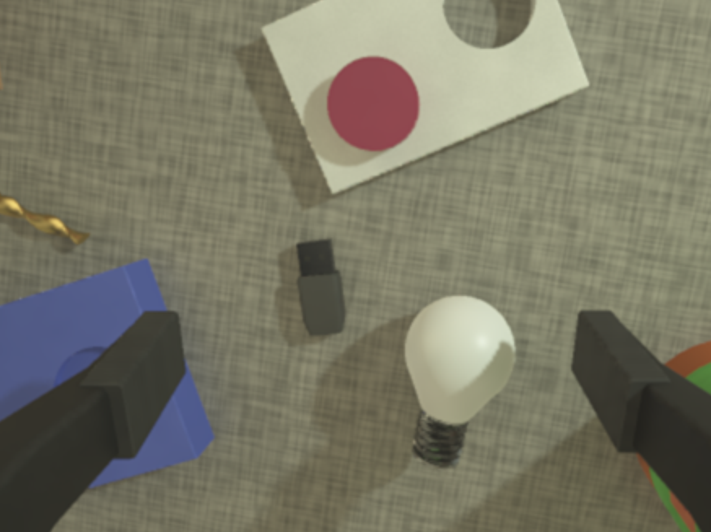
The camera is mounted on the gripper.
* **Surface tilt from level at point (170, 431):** 0 degrees
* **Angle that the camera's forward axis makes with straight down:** 14 degrees
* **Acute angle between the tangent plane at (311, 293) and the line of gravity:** 90 degrees
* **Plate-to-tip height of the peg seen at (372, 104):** 0.7 cm
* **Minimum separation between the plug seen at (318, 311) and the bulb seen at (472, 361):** 2.5 cm
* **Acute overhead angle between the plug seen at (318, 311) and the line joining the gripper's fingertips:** 83 degrees
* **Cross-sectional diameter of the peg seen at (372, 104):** 3.0 cm
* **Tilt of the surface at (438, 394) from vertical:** 55 degrees
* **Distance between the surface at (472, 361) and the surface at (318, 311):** 5.9 cm
